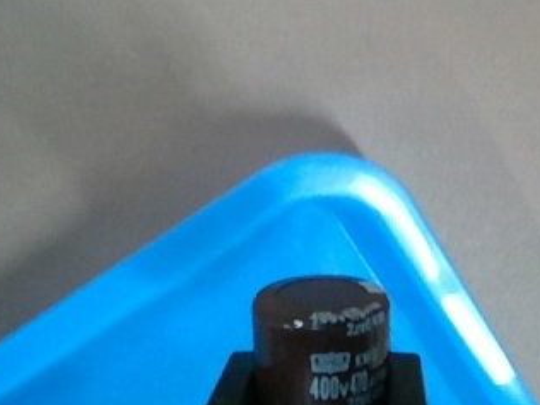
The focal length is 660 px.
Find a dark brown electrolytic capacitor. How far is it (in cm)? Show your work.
Position in the image: (318, 327)
Endpoints: (261, 402), (387, 401)
Span in the image = sqrt((387 - 261)**2 + (402 - 401)**2) = 126 px
Physical span ~ 2.6 cm
Depth = focal length * physical span / span in the image = 660 * 2.6 / 126 = 13.6 cm
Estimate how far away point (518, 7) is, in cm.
24.3
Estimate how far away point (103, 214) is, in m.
0.22
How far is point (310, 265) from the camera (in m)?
0.24
